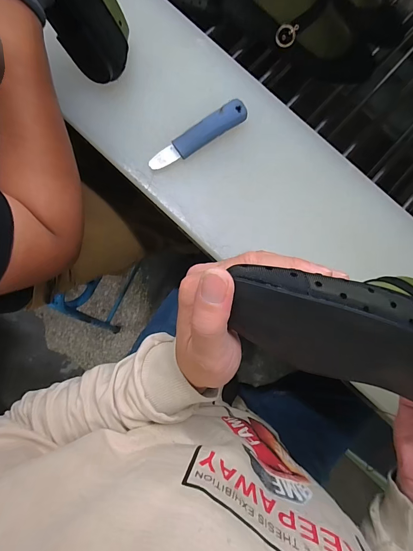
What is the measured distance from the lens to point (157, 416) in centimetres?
27.4

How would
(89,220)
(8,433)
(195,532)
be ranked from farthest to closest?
(89,220), (8,433), (195,532)

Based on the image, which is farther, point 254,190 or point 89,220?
point 89,220

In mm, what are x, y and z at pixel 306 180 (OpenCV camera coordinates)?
(142, -134, 442)

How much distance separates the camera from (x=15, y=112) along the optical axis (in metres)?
0.293

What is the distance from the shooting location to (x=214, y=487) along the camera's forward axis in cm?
23.6

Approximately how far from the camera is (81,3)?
0.350 meters

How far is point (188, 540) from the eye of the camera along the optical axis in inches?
7.34

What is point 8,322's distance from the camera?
1.062m

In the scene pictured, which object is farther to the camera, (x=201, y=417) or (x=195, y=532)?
(x=201, y=417)

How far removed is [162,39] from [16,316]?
984 millimetres

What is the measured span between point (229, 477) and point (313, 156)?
40.8cm

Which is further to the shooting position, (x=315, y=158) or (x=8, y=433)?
(x=315, y=158)

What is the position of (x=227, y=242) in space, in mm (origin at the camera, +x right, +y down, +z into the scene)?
(28, -45, 428)

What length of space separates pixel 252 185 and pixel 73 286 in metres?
0.393

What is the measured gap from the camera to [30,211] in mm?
313

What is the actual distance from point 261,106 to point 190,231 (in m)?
0.211

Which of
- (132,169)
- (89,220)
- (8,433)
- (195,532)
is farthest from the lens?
(89,220)

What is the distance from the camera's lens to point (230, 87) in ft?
1.498

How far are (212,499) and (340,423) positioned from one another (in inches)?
18.63

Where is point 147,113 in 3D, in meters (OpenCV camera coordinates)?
(-0.085, -0.233, 0.451)

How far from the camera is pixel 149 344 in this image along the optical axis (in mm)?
306

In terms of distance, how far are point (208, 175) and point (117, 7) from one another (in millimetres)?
247
